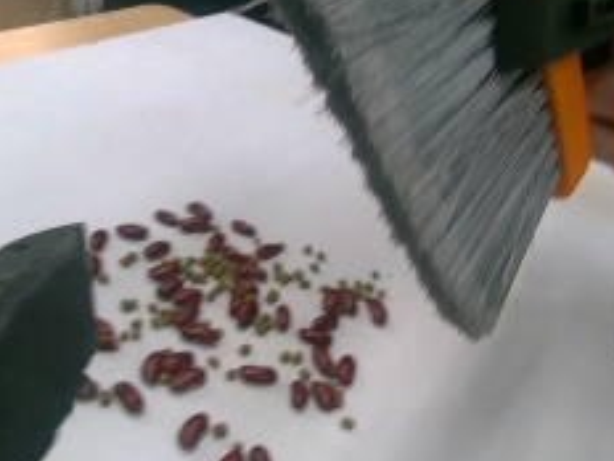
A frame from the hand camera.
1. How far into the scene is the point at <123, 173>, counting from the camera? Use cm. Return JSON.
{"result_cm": 34.2}
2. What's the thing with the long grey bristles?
A brush
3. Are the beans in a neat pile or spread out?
They're spread out loosely over the white surface.
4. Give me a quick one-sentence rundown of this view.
Dark red beans and small green ones lie on a white surface, with a grey-bristled brush at the upper right and a dark green piece at the left edge.
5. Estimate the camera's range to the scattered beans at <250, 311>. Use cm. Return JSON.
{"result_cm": 26.2}
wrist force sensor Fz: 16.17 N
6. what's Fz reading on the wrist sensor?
16.17 N
